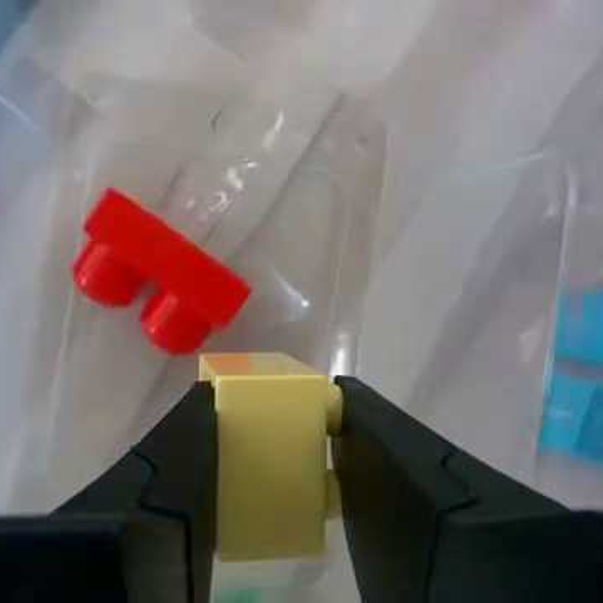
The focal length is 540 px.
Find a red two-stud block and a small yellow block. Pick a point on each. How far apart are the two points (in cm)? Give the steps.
Red two-stud block: pixel (138, 252), depth ≈ 19.5 cm
Small yellow block: pixel (275, 399), depth ≈ 9.0 cm
Difference across the image ≈ 5.3 cm
Depth difference = 19.5 − 9.0 = 10.5 cm
Total distance = √(difference across the image² + depth difference²) = √(5.3² + 10.5²) = 11.8 cm
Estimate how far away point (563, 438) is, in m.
0.230
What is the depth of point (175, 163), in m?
0.230
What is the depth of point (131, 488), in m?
0.064
